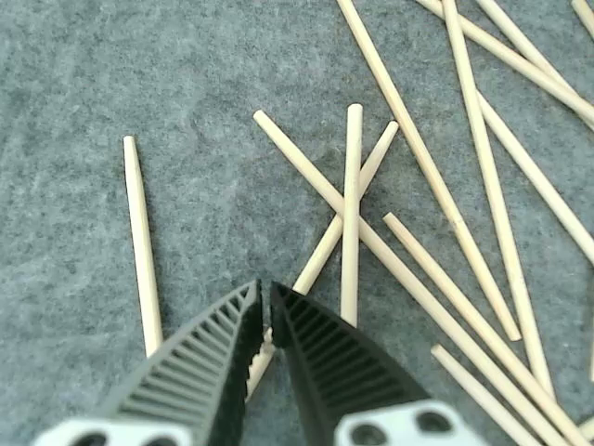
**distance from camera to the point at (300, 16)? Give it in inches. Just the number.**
7.3

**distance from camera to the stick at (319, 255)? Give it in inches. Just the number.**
6.4

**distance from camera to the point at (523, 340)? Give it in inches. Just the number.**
6.6

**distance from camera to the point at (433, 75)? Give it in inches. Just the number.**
7.5

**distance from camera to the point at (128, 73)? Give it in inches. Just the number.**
6.7

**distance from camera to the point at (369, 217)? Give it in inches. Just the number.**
6.8

